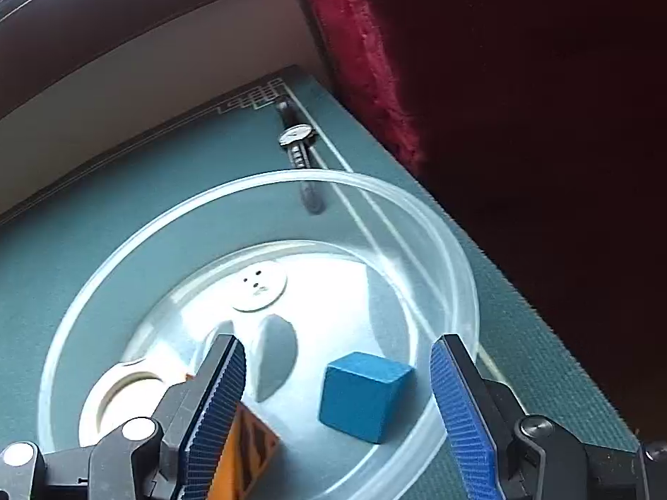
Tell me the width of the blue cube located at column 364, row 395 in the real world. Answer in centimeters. 3.3 cm
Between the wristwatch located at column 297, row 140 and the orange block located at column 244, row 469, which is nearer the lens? the orange block
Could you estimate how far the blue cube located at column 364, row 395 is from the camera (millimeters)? 166 mm
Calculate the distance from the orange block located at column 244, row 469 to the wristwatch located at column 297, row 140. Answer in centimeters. 26.4 cm
